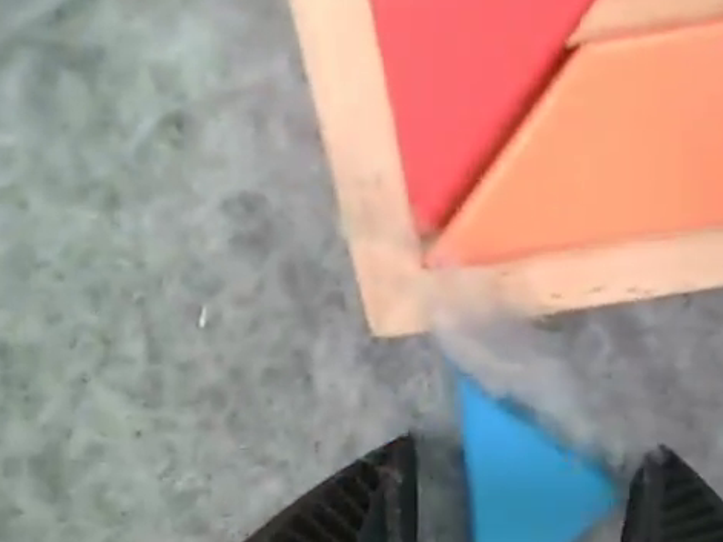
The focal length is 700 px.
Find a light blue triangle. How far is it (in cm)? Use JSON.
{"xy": [538, 493], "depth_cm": 12.1}
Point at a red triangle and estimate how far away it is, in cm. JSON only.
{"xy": [468, 48], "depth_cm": 8.5}
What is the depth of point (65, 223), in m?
0.104
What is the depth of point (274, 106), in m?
0.098
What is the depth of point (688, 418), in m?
0.124
